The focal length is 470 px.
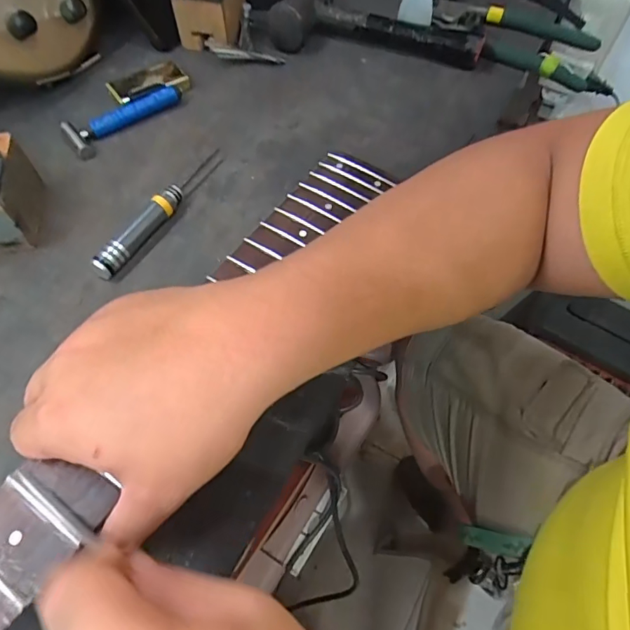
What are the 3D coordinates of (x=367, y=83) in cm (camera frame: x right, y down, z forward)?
(5.3, -23.0, 46.6)

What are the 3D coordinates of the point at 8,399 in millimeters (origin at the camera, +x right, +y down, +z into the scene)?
(-186, 51, 285)

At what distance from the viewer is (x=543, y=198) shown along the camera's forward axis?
292 millimetres

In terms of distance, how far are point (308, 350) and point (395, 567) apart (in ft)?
2.821

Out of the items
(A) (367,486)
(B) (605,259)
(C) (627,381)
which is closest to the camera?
(B) (605,259)

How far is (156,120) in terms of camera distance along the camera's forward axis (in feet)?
1.377

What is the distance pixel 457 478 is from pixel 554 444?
11.7 centimetres

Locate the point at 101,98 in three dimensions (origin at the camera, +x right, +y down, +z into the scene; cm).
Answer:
(-19.7, -19.9, 43.1)

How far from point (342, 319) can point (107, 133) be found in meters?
0.308

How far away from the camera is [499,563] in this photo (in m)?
0.449

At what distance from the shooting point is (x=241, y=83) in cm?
44.9

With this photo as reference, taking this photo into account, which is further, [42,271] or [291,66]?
[291,66]

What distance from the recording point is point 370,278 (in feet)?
0.817

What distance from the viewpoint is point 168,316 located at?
23.0 centimetres

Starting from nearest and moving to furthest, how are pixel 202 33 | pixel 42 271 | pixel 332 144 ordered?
pixel 42 271 → pixel 332 144 → pixel 202 33

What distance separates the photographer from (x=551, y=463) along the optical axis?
460 mm

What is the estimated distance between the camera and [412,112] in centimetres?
42.8

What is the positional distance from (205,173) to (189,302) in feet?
0.634

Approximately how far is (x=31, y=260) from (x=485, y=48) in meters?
0.439

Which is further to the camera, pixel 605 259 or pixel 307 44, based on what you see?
pixel 307 44

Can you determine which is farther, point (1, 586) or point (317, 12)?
point (317, 12)

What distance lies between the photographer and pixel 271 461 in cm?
27.5

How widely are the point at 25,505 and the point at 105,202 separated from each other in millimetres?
240
